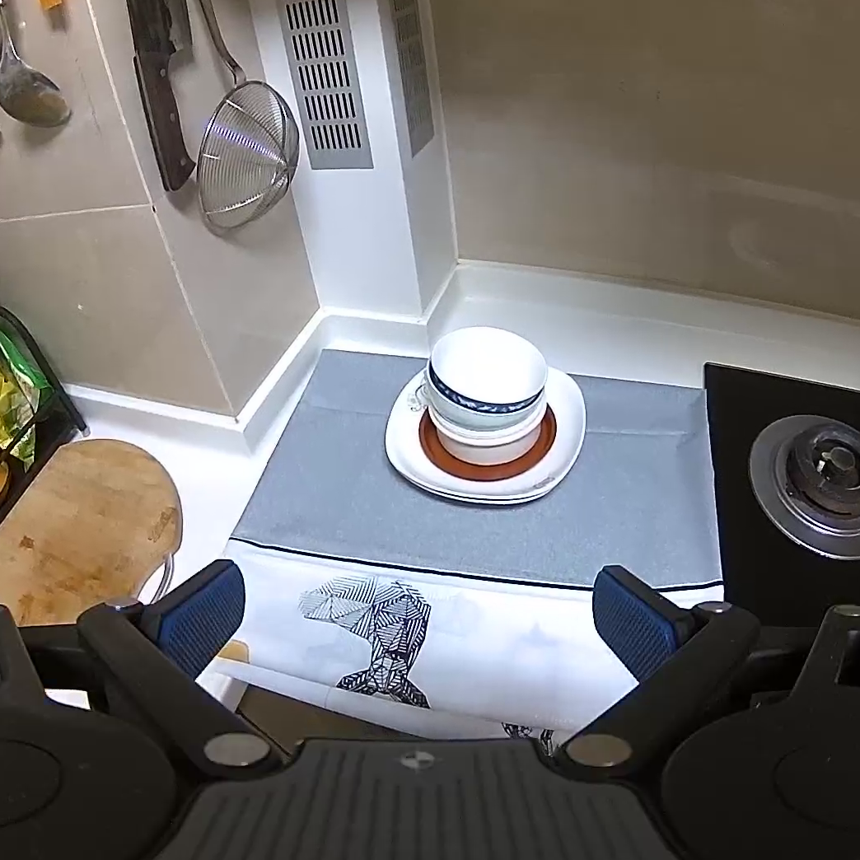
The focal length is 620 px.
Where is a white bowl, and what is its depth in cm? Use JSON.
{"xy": [483, 375], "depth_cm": 60.1}
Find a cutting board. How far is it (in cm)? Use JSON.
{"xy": [98, 520], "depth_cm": 64.6}
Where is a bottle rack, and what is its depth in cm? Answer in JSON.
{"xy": [57, 419], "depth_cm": 74.8}
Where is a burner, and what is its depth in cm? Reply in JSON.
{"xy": [821, 479], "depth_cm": 54.9}
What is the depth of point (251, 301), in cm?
66.6
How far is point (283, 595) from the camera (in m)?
0.565
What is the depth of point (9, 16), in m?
0.359
